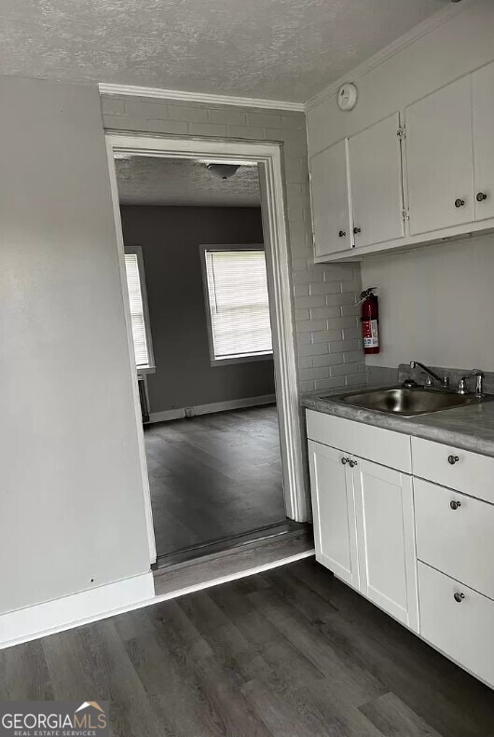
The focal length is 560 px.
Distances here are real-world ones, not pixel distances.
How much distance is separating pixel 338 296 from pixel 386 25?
139 centimetres

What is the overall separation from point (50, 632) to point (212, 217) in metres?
5.45

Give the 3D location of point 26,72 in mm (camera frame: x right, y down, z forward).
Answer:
(-941, -1265, 2408)

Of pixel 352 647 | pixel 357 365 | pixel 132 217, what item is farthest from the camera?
pixel 132 217

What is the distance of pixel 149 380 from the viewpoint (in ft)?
22.3

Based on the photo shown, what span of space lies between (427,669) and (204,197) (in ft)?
17.5

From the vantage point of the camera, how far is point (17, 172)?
8.06 ft

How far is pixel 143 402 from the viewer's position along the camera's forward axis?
6.70 m

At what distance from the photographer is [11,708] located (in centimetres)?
210

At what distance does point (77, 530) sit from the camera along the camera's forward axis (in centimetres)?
265

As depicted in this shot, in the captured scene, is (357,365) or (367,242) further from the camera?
(357,365)

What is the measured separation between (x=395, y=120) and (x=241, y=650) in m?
2.36

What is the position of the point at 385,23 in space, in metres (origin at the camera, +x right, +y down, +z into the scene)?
(0.55, -1.37, 2.24)

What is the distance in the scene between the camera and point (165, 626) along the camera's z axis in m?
2.57

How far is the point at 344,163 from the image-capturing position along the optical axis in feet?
9.25

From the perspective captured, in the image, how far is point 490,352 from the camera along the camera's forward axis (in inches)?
99.3

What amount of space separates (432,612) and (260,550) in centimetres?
111

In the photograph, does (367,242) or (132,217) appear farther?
(132,217)

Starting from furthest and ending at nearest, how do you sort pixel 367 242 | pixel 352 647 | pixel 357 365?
pixel 357 365
pixel 367 242
pixel 352 647

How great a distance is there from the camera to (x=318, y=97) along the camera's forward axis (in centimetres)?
294

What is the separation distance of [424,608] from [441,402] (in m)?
0.94

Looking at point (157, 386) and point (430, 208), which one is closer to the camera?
point (430, 208)

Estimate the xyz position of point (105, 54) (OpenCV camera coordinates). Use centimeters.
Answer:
(-58, -129, 231)
